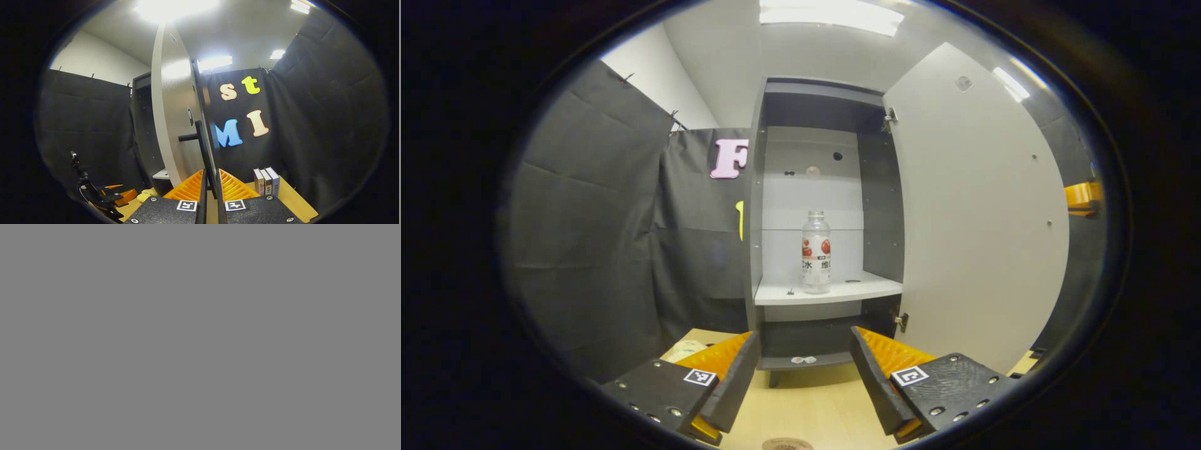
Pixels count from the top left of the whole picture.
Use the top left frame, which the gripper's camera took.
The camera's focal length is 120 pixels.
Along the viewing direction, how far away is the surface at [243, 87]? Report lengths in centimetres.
It's about 132.3 cm away.
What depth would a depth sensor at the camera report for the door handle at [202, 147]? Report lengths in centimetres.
12.4 cm or so.
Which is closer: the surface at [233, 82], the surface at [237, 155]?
The surface at [237, 155] is closer to the camera.
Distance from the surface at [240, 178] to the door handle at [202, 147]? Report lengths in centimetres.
About 116.2 cm, straight-line.
